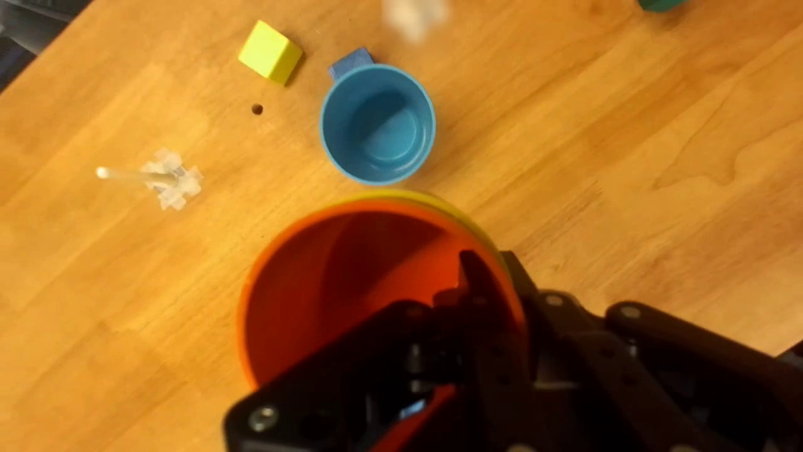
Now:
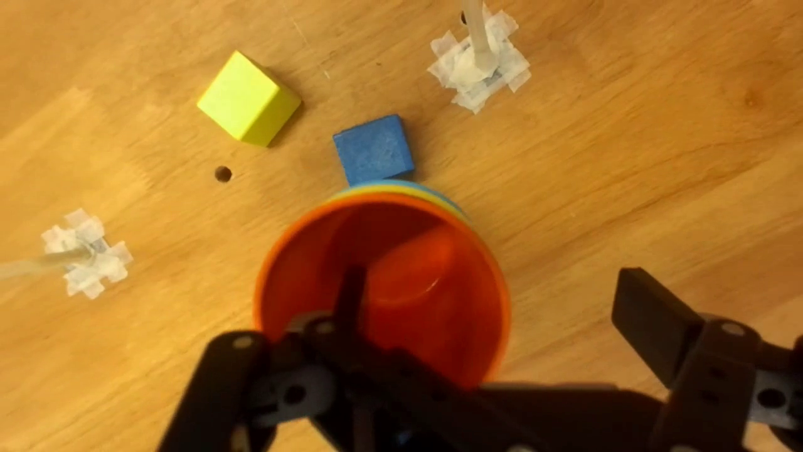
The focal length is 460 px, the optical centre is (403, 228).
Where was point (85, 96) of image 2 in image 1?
[160, 69]
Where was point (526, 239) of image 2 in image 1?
[464, 124]
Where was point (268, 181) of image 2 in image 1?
[288, 110]
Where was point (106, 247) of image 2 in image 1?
[185, 171]
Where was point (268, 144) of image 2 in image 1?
[285, 84]
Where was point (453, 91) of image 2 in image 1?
[401, 31]
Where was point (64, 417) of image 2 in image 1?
[167, 298]
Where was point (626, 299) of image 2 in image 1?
on the gripper
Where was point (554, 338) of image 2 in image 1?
[493, 190]
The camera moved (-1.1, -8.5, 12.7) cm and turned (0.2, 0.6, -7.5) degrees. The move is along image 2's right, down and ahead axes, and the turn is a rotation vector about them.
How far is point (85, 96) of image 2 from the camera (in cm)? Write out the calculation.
In image 1: (160, 69)
Lens distortion: small
Corrected for the turn = (160, 69) rotated by (-0.2, -0.6, 7.5) degrees = (177, 39)
Shift in x = 177 - 85 = 92 px
Pixels from centre = 177 - 403 = -226 px
Depth = (focal length × move right - pixels from centre × move ahead) / shift = (460 × (-1.1) - (-226) × 12.7) / 92 = (-506 - (-2870.2)) / 92 = 2364.2 / 92 = 25.7 cm
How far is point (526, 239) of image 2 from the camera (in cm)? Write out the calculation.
In image 1: (464, 124)
Lens distortion: small
Corrected for the turn = (464, 124) rotated by (-0.2, -0.6, 7.5) degrees = (472, 134)
Shift in y = 134 - 239 = -105 px
Pixels from centre = 134 - 228 = -94 px
Depth = (focal length × move down - pixels from centre × move ahead) / shift = (460 × (-8.5) - (-94) × 12.7) / (-105) = (-3910 - (-1193.8)) / (-105) = -2716.2 / (-105) = 25.9 cm
